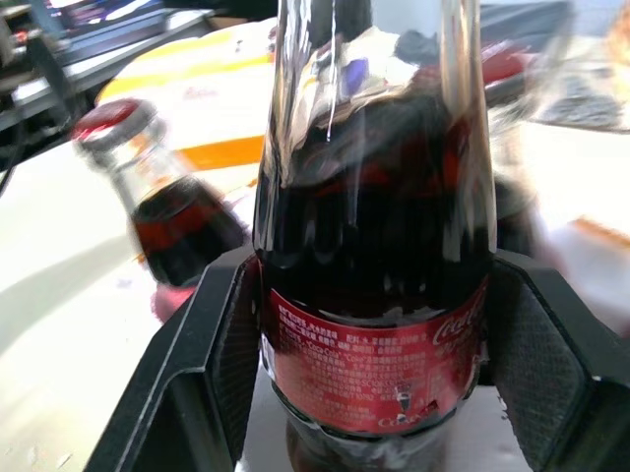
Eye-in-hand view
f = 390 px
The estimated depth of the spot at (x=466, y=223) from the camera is 68 mm.
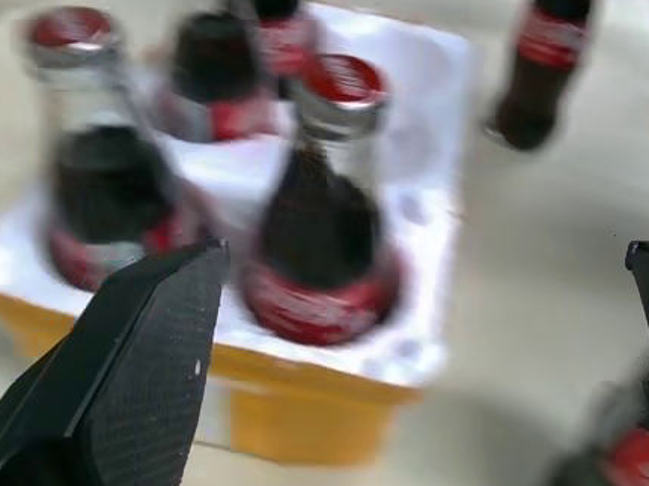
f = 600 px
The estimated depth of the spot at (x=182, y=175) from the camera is 260 mm.
